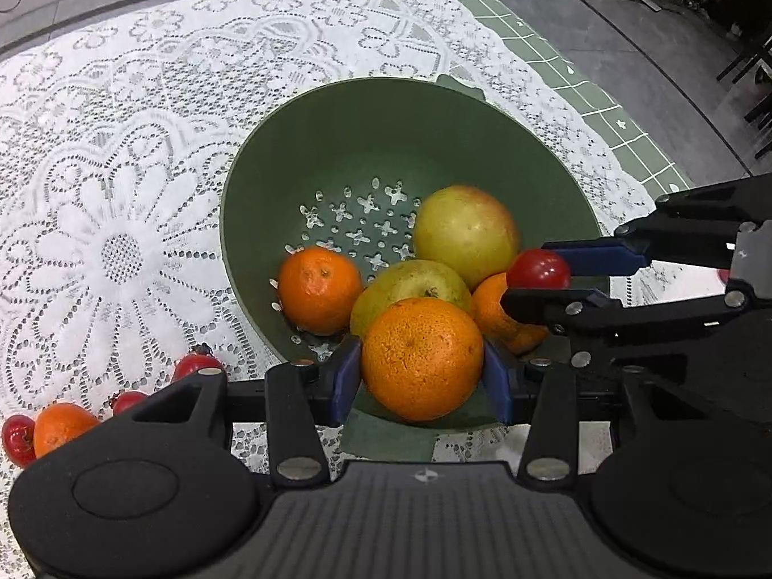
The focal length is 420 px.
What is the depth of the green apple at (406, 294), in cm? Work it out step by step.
Real size ≈ 5.5 cm
Opposite edges: (353, 306), (465, 282)
Size in the image = √((465 − 353)² + (306 − 282)²) = 115 px
Distance = focal length × real size ÷ size in the image = 420 × 5.5 ÷ 115 = 20.1 cm
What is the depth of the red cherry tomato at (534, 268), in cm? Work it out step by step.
Real size ≈ 2.9 cm
Opposite edges: (509, 268), (569, 268)
Size in the image = 569 − 509 = 60 px
Distance = focal length × real size ÷ size in the image = 420 × 2.9 ÷ 60 = 20.3 cm
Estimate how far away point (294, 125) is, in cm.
21.7
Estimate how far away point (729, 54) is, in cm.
293.0
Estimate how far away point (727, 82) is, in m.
2.263
